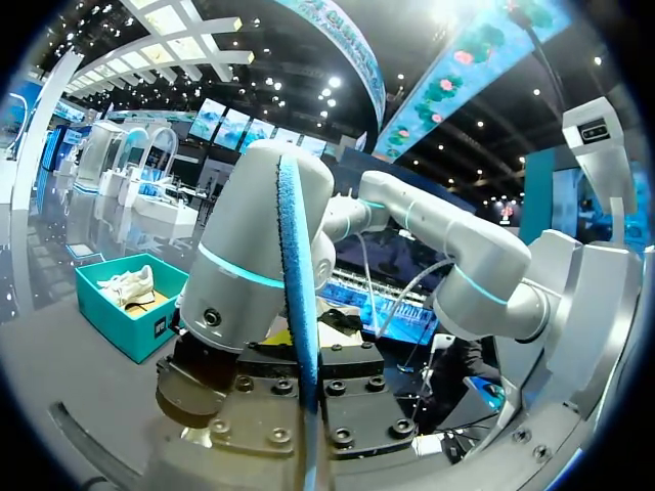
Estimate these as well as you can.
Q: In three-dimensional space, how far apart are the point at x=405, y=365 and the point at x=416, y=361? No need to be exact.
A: around 0.2 metres
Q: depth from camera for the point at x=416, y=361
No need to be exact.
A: around 2.2 metres
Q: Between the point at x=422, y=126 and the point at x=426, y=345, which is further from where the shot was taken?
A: the point at x=422, y=126
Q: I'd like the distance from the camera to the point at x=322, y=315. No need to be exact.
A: around 1.7 metres
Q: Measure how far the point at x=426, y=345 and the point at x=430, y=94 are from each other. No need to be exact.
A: around 4.3 metres
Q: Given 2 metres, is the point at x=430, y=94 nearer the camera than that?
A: no
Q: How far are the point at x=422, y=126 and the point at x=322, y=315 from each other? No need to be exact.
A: around 4.6 metres
